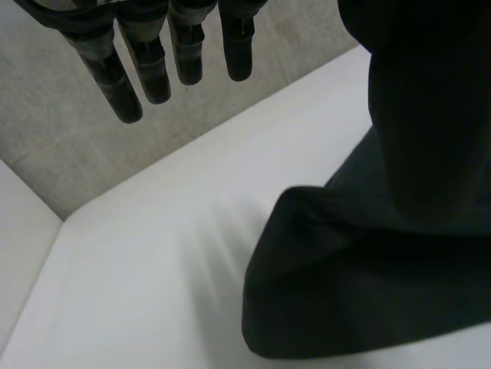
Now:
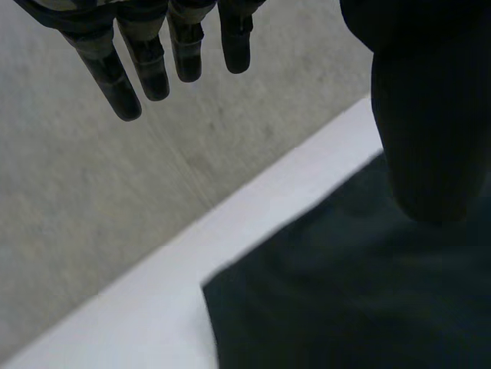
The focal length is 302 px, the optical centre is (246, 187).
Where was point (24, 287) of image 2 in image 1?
[122, 128]
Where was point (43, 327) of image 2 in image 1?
[135, 166]
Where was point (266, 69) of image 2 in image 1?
out of view
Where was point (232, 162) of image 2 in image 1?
[320, 35]
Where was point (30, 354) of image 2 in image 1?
[128, 184]
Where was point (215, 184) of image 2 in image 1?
[299, 57]
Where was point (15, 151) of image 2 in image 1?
out of view
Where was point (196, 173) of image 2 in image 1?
[283, 41]
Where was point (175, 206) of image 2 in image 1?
[258, 73]
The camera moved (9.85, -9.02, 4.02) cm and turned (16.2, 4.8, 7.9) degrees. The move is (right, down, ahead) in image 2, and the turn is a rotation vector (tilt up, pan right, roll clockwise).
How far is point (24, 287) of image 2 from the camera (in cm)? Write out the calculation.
Match in image 1: (122, 128)
Lens distortion: small
Corrected for the turn = (122, 128) rotated by (-16.2, -4.8, -7.9) degrees = (91, 233)
Shift in x = 91 - 24 = 67 px
Pixels from centre = 91 - 246 = -155 px
Depth = (focal length * move right - pixels from centre * move ahead) / shift = (302 * 9.85 - (-155) * 4.02) / 67 = (2974.7 - (-623.1)) / 67 = 3597.8 / 67 = 53.7 cm
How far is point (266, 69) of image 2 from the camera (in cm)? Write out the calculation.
Match in image 1: out of view, so can't triangulate
Depth by eye ≈ 69.1 cm
